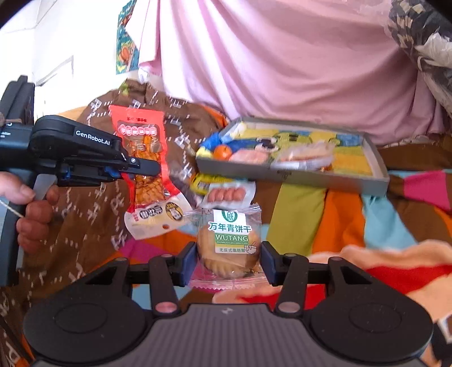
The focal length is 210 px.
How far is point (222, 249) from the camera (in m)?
0.120
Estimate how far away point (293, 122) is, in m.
0.510
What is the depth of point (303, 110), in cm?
48.5
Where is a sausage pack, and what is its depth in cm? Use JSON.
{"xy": [229, 195], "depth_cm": 34.4}
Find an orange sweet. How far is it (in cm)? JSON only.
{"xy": [222, 152], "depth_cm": 40.8}
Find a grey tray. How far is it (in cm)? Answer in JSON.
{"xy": [294, 178], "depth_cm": 32.8}
